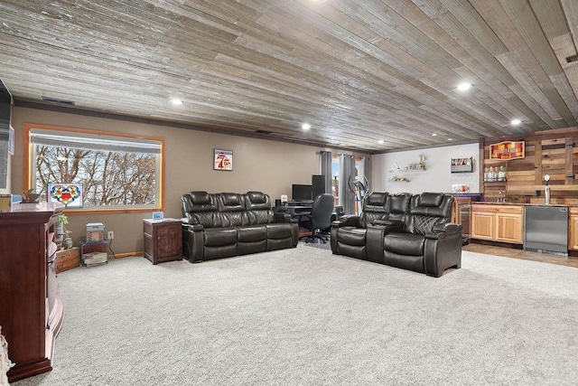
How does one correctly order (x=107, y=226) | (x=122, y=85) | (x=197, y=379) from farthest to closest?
(x=107, y=226) > (x=122, y=85) > (x=197, y=379)

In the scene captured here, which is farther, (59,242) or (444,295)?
(59,242)

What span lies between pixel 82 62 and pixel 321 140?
5388 mm

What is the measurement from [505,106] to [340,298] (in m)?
3.83

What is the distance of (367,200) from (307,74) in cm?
301

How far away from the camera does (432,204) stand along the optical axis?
4758 mm

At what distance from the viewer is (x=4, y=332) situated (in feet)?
5.67

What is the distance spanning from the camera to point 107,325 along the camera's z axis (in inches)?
97.0

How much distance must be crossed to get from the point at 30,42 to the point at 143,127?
274cm

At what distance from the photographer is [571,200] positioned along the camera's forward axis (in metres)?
6.03

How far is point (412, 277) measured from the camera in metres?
3.85

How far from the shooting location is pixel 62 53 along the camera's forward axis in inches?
109

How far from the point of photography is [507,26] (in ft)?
7.71

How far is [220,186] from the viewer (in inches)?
245

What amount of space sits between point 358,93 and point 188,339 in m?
3.35

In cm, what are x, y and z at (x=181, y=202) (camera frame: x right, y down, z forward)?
(-201, 19, 566)

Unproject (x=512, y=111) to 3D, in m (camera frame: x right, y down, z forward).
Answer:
(3.53, -1.28, 4.77)

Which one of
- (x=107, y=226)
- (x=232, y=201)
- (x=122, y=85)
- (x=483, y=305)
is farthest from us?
(x=232, y=201)

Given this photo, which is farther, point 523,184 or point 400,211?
point 523,184

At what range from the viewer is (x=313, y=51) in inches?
109

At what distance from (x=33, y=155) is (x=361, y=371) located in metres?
5.10

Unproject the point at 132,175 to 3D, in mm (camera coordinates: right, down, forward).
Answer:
(-2741, -300, 5281)

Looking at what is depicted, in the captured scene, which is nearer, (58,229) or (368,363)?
(368,363)
